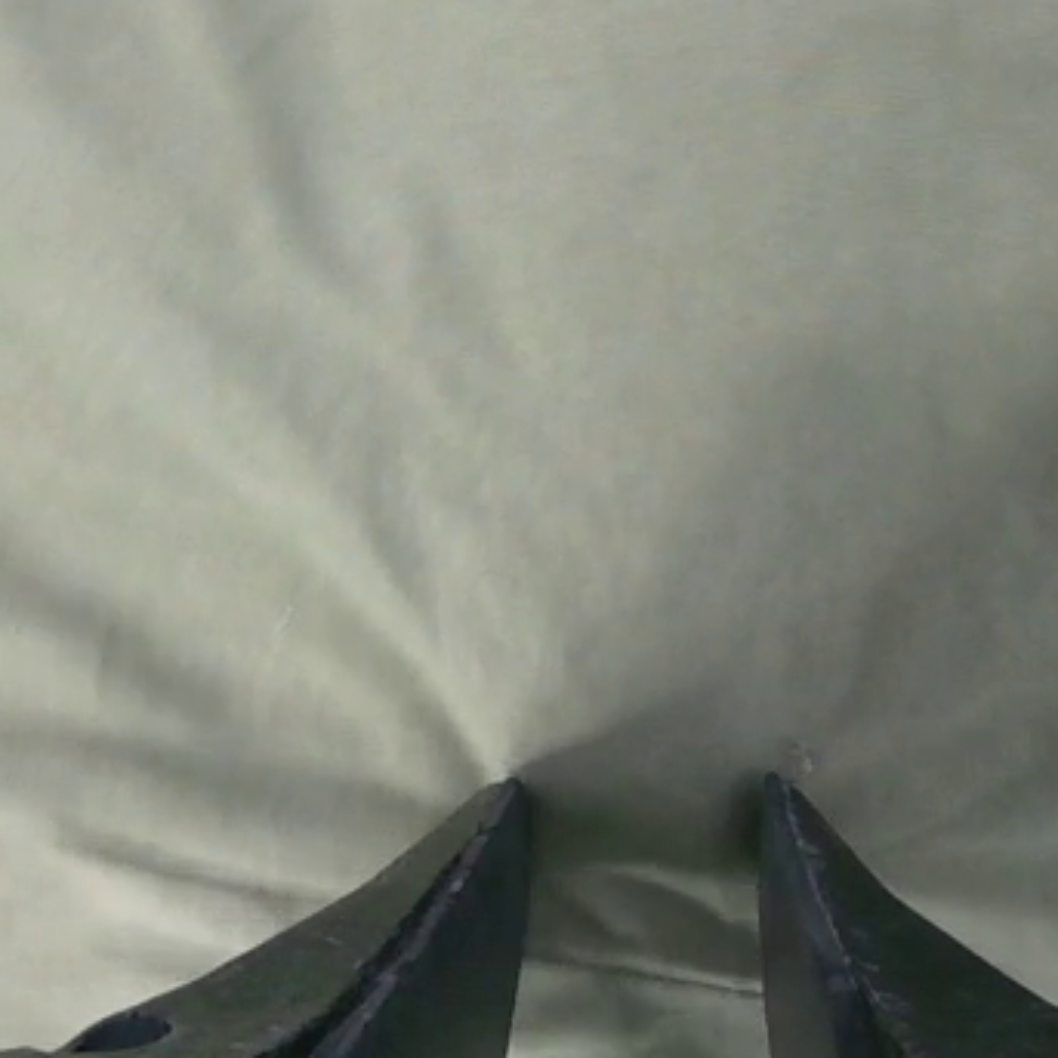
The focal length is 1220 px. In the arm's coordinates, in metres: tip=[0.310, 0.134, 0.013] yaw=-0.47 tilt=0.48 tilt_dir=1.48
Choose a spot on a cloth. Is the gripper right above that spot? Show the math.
Cloth: pixel (291, 387)
Going straight down, the gripper lands at: (638, 816)
Offset right in the image ≈ -0.038 m
Offset up in the image ≈ 0.053 m
Image right, in the arm's axes = (cos(yaw), sin(yaw)) = (cos(-0.47), sin(-0.47)) = (0.892, -0.453)
Image up, in the arm's axes = (-sin(yaw), cos(yaw)) = (0.453, 0.892)
Move = offset right × image right + offset up × image up = -0.038 × (0.892, -0.453) + 0.053 × (0.453, 0.892) = (-0.010, 0.064) m
Goal = tip + move = (0.310, 0.134) + (-0.010, 0.064) = (0.300, 0.198) m
Distance to move = √((-0.010)² + 0.064²) = 0.065 m
Lined up (within 0.02 m)? 0.065 ≥ 0.02, so no
